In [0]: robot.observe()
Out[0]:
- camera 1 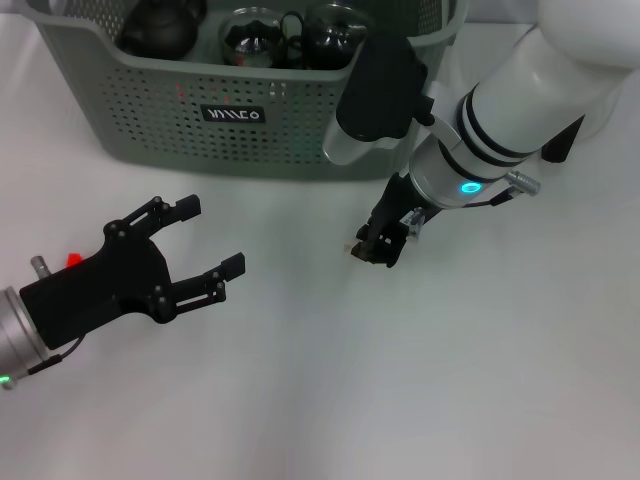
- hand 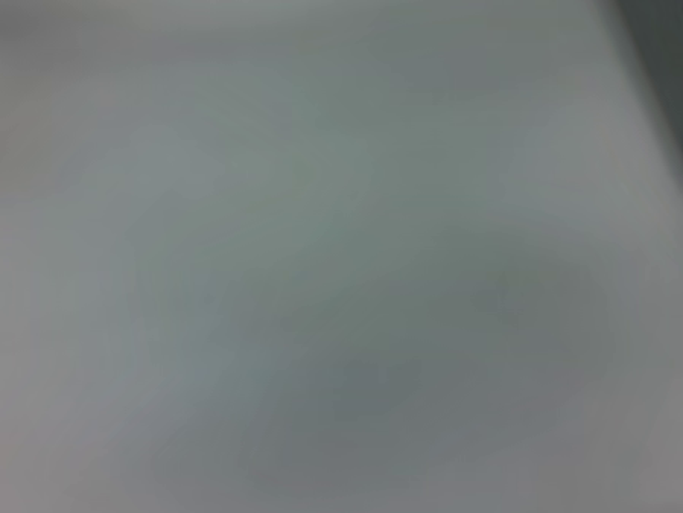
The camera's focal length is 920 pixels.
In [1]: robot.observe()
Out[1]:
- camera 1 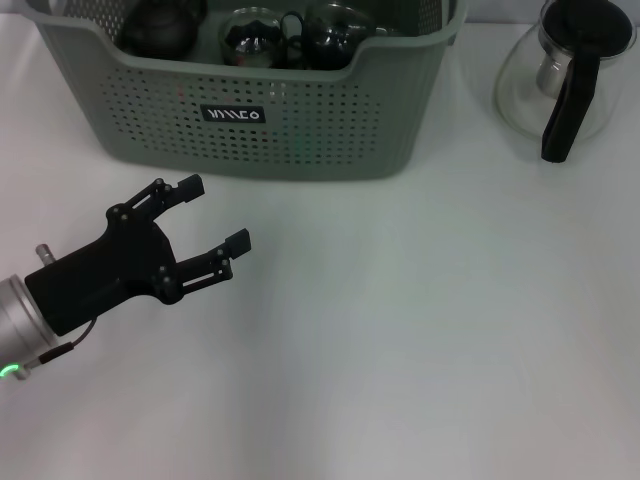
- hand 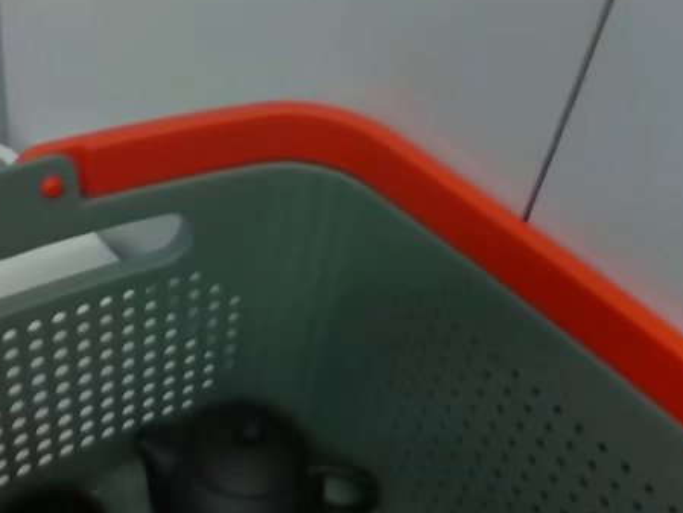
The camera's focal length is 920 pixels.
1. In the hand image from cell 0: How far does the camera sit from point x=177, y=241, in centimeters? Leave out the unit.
22.0
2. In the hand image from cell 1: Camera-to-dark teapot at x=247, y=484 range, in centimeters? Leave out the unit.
42.6
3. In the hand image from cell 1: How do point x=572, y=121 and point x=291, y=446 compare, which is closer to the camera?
point x=572, y=121
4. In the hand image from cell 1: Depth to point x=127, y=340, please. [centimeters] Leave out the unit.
40.7
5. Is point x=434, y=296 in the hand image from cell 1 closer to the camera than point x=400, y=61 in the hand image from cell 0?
No
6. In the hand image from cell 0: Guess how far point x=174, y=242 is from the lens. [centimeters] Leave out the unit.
22.3
